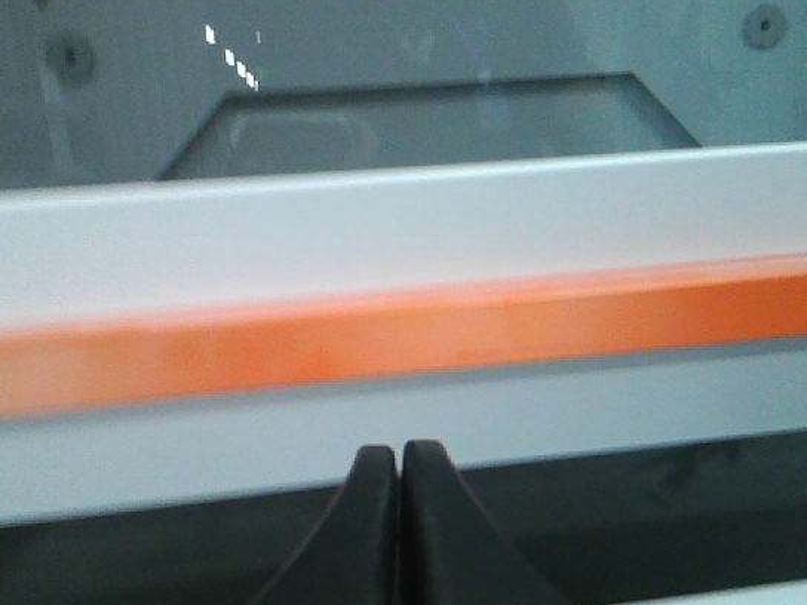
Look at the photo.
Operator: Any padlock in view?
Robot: no
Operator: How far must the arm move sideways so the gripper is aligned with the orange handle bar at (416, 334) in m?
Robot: 0.007m to the right
